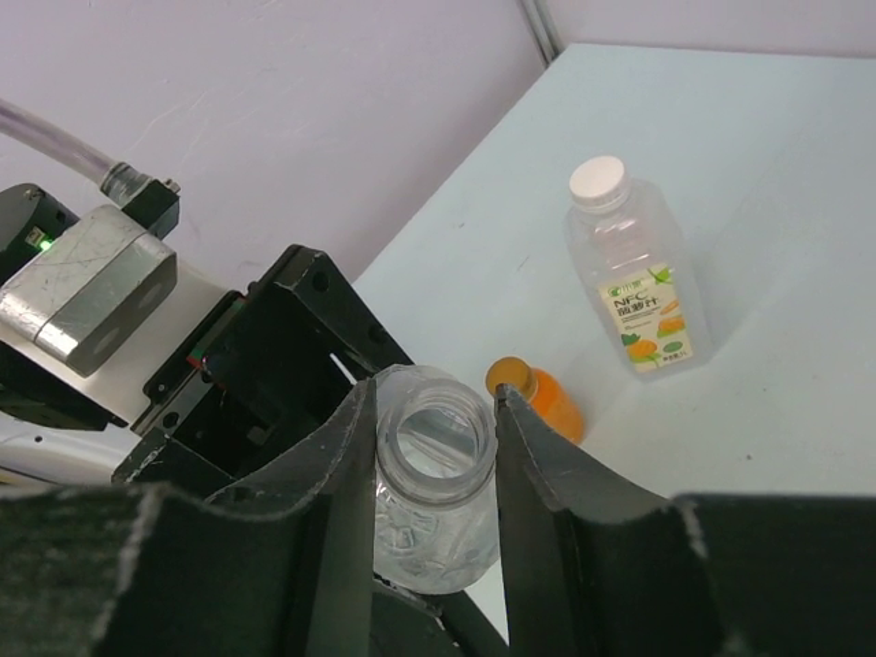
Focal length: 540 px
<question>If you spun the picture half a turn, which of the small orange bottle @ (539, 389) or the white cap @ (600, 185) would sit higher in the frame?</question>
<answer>The small orange bottle</answer>
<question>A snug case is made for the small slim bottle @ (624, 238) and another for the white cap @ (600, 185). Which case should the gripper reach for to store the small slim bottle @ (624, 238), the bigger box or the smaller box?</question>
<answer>The bigger box</answer>
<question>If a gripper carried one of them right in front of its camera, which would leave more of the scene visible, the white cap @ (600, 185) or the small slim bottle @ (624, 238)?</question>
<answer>The white cap</answer>
